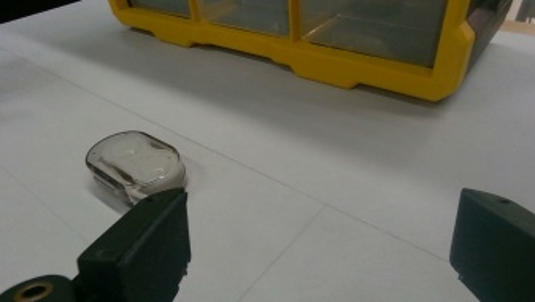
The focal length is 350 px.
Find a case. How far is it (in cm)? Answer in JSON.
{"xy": [134, 167], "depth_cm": 19.6}
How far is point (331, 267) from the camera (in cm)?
16.1
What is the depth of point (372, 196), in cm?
19.2
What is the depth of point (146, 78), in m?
0.319
